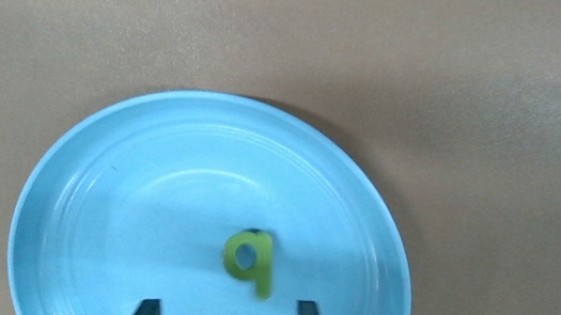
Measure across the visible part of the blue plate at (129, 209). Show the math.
Real span ≈ 19.3 cm
Edge pixels: (9, 261), (405, 261)
Apparent span = 405 - 9 = 396 px
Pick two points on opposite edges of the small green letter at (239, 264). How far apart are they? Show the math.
Real span ≈ 2.4 cm
Edge pixels: (223, 264), (270, 264)
Apparent span = 270 - 223 = 47 px
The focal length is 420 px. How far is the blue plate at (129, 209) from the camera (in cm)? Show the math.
Depth = focal length · real span / apparent span = 420 · 19.3 / 396 = 20.5 cm
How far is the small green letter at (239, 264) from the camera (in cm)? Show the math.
Depth = focal length · real span / apparent span = 420 · 2.4 / 47 = 21.4 cm
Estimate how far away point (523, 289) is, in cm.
20.6
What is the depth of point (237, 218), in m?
0.21
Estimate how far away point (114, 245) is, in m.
0.22
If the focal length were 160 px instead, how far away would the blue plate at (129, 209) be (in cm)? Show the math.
Depth = focal length · real span / apparent span = 160 · 19.3 / 396 = 7.8 cm
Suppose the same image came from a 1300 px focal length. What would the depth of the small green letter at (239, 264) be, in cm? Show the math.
Depth = focal length · real span / apparent span = 1300 · 2.4 / 47 = 66.4 cm
